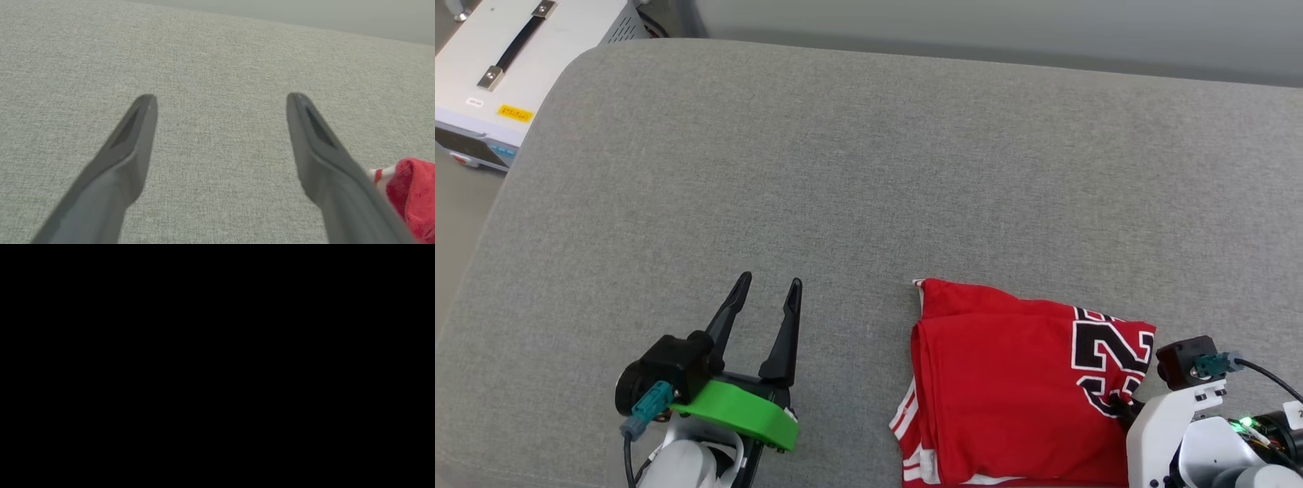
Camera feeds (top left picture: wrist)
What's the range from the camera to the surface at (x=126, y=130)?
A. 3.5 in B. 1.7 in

A

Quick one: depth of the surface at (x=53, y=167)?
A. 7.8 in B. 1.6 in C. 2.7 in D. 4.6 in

A

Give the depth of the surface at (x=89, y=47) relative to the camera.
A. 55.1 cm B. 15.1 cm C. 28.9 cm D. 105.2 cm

C

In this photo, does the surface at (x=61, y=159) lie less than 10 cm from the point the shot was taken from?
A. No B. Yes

A

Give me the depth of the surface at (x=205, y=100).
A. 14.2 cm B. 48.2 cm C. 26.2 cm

C

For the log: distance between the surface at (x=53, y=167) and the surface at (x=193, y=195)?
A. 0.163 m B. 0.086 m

B

